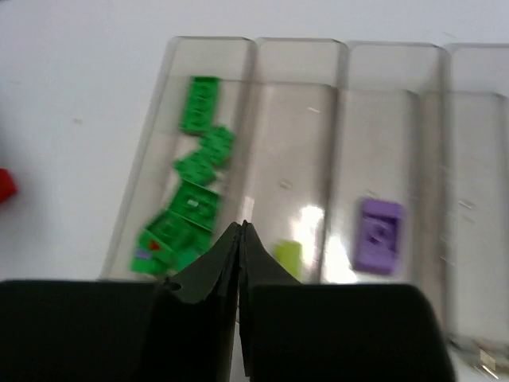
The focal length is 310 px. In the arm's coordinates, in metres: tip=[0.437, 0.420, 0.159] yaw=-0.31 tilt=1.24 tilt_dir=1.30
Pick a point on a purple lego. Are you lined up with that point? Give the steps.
Purple lego: at (378, 242)
Spot straight below the gripper: (266, 266)
Error right in the image ≈ 0.092 m
Error up in the image ≈ 0.015 m
Image right, in the arm's axes = (cos(yaw), sin(yaw)) = (cos(-0.31), sin(-0.31)) = (0.952, -0.305)
Image up, in the arm's axes = (-sin(yaw), cos(yaw)) = (0.305, 0.952)
Move = error right × image right + error up × image up = 0.092 × (0.952, -0.305) + 0.015 × (0.305, 0.952) = (0.092, -0.014) m
Target = tip + move = (0.437, 0.420) + (0.092, -0.014) = (0.529, 0.406) m
Length of the move = √(0.092² + (-0.014)²) = 0.093 m
Lined up (within 0.02 m)? 0.093 ≥ 0.02, so no
